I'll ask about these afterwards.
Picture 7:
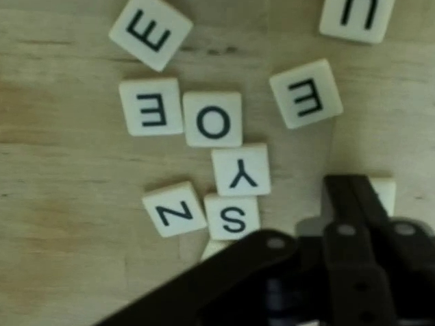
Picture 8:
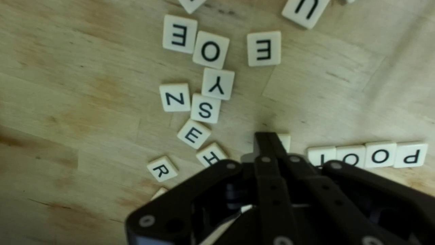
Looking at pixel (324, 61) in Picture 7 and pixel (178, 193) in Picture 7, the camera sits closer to pixel (324, 61) in Picture 7.
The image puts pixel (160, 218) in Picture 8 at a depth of 8.6 cm.
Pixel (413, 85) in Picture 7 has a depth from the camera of 15.1 cm.
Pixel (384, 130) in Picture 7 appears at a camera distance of 16.0 cm.
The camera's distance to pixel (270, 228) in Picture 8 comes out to 7.3 cm.
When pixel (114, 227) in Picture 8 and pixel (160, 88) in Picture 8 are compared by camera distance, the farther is pixel (114, 227) in Picture 8.
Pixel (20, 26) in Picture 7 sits 15.7 cm from the camera.
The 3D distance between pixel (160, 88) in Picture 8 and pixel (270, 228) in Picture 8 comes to 11.3 cm.
